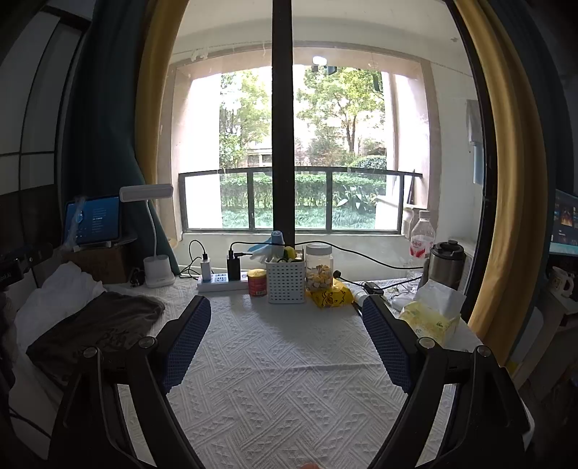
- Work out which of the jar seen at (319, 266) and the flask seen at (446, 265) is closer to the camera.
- the flask
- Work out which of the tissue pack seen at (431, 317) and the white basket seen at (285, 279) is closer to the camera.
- the tissue pack
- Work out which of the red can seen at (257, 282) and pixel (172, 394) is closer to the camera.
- pixel (172, 394)
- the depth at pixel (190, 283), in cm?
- 63.2 cm
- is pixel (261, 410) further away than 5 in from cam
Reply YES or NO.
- YES
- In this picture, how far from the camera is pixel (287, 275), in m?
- 0.520 m
